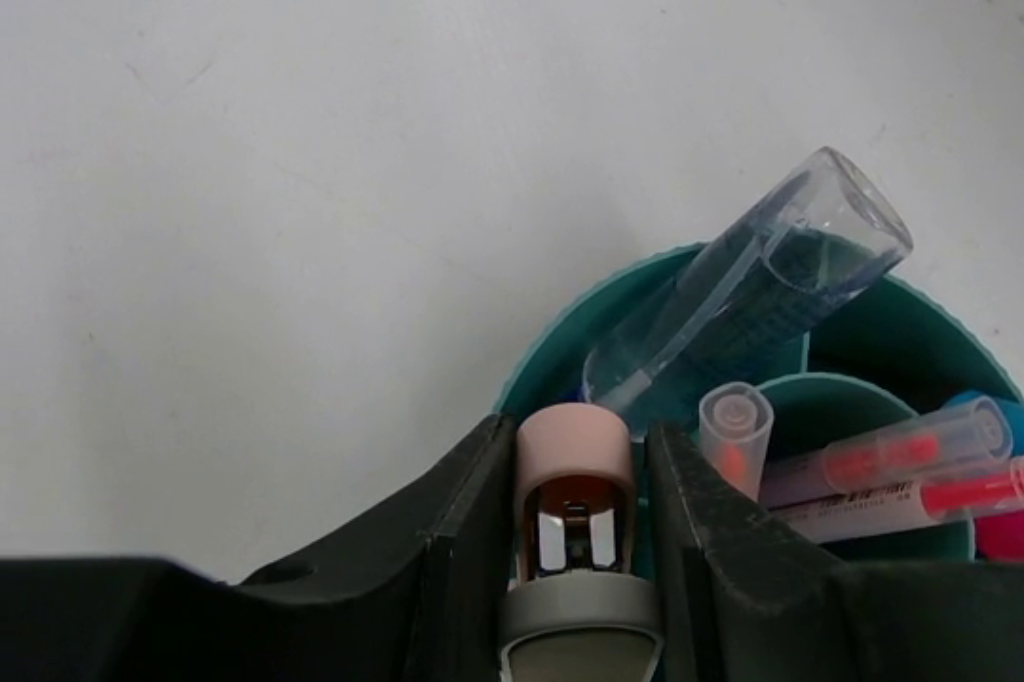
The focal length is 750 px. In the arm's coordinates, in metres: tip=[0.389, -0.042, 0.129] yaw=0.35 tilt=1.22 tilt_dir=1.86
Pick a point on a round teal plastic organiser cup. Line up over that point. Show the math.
Round teal plastic organiser cup: pixel (893, 356)
Going straight down, the gripper lands at: (583, 410)
Offset right in the picture ≈ 0.091 m
Offset up in the picture ≈ 0.025 m
Picture right, in the arm's axes = (cos(yaw), sin(yaw)) = (cos(0.35), sin(0.35)) = (0.939, 0.343)
Picture up, in the arm's axes = (-sin(yaw), cos(yaw)) = (-0.343, 0.939)
Move = offset right × picture right + offset up × picture up = 0.091 × (0.939, 0.343) + 0.025 × (-0.343, 0.939) = (0.077, 0.055) m
Target = tip + move = (0.389, -0.042) + (0.077, 0.055) = (0.466, 0.013) m
Length of the move = √(0.077² + 0.055²) = 0.095 m
Lined up before the move (within 0.02 m)? 0.095 ≥ 0.02, so no
